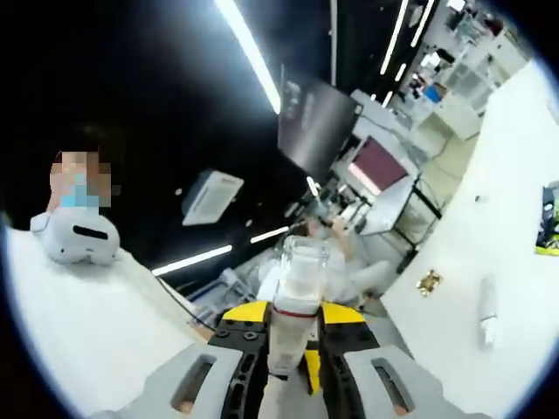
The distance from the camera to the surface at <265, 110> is two hundred forty-four centimetres.
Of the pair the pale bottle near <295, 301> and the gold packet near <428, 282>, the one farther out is the gold packet.
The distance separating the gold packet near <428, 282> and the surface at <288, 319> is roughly forty-three centimetres.
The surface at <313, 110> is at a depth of sixty-three centimetres.
